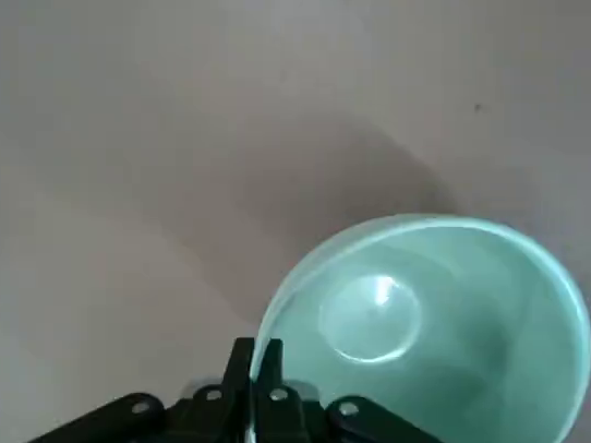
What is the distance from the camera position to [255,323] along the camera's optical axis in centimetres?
22.2

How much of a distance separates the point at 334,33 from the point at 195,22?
0.209 feet

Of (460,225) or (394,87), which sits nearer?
(460,225)

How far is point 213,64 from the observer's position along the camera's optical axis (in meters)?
0.20

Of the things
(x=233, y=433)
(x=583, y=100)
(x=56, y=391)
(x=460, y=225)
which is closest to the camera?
(x=233, y=433)

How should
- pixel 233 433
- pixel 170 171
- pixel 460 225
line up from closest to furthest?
pixel 233 433 → pixel 460 225 → pixel 170 171

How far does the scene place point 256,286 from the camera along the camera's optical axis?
0.22 m

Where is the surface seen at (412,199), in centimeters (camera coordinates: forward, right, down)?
(19.5, 5.3, -1.0)

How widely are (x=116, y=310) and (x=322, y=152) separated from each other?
14.6 cm

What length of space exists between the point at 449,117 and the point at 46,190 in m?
0.21

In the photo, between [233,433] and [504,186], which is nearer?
[233,433]

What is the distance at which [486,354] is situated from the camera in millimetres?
177

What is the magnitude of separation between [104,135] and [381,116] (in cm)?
13.8

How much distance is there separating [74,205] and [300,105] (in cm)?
13.4

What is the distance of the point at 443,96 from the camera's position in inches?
7.19

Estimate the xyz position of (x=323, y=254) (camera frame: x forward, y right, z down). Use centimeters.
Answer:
(14.6, 0.9, 1.1)

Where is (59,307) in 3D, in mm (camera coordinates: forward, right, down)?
(243, -139, 50)

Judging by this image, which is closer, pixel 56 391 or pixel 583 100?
pixel 583 100

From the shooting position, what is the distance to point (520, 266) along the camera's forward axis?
0.15 metres

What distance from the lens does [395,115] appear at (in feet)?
0.61

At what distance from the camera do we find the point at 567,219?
0.19 metres

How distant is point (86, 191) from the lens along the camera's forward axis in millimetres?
222

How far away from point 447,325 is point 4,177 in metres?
0.24
